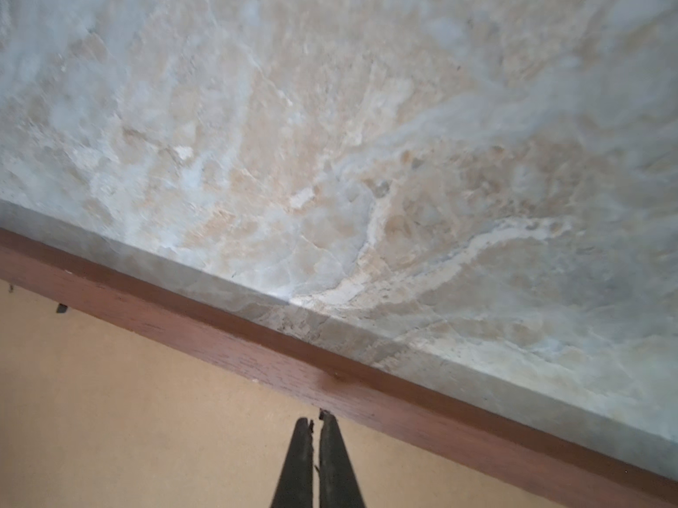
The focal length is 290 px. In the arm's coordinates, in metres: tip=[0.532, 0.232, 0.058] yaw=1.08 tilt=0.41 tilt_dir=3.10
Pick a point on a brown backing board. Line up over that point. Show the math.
Brown backing board: at (569, 474)
Spot straight below the gripper: (325, 404)
Error right in the image ≈ 0.084 m
Error up in the image ≈ -0.017 m
Image right, in the arm's axes = (cos(yaw), sin(yaw)) = (cos(1.08), sin(1.08)) = (0.471, 0.882)
Image up, in the arm's axes = (-sin(yaw), cos(yaw)) = (-0.882, 0.471)
Move = error right × image right + error up × image up = 0.084 × (0.471, 0.882) + (-0.017) × (-0.882, 0.471) = (0.055, 0.066) m
Target = tip + move = (0.532, 0.232) + (0.055, 0.066) = (0.587, 0.298) m
Length of the move = √(0.055² + 0.066²) = 0.086 m
Lined up before the move (within 0.02 m)? 0.086 ≥ 0.02, so no
